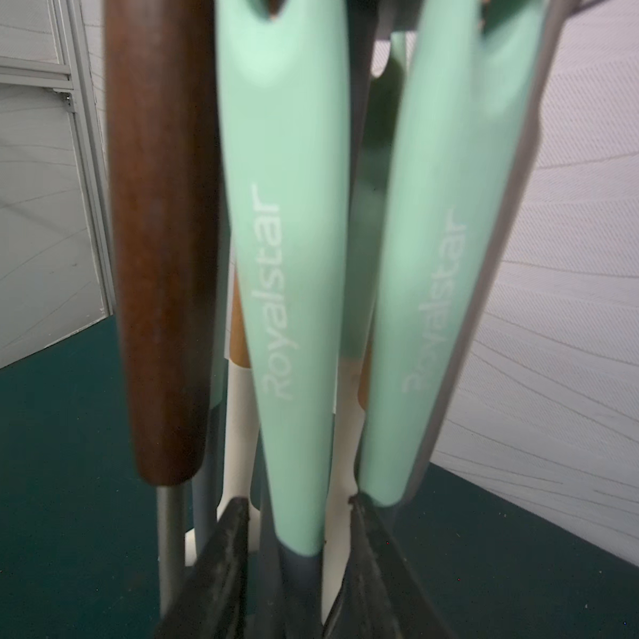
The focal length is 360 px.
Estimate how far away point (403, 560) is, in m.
0.072
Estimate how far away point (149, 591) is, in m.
0.336
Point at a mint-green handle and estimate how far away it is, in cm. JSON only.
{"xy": [468, 85], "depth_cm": 5.4}
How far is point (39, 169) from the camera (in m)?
0.568
